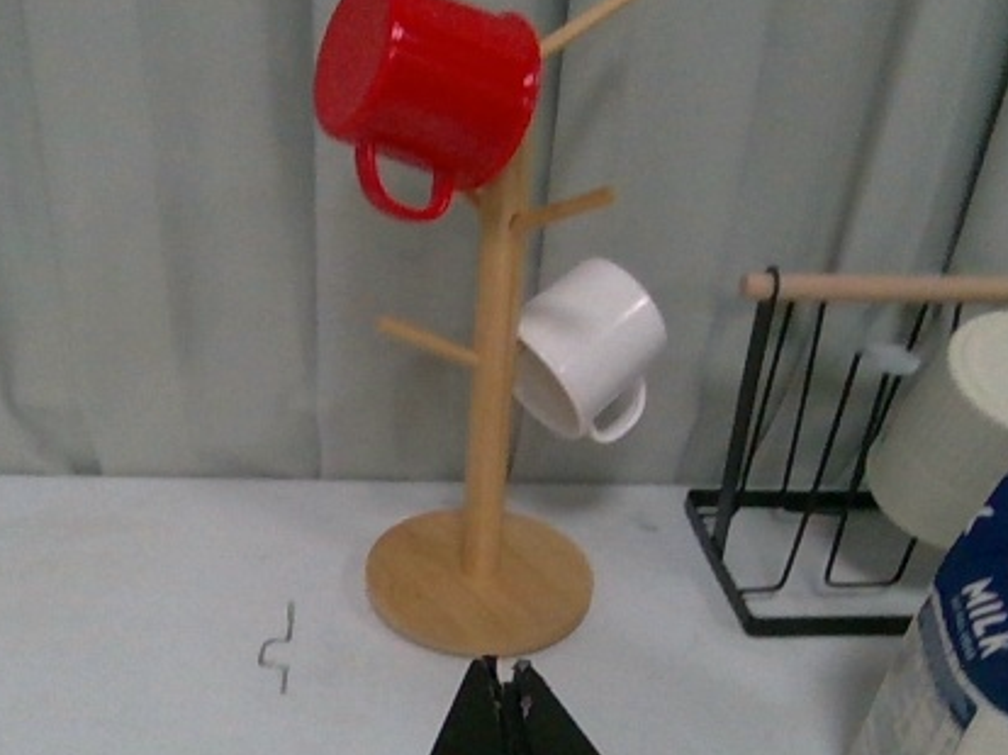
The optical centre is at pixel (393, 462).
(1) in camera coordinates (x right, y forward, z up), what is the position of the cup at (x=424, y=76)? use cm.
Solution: (1.2, 36.8, 14.6)
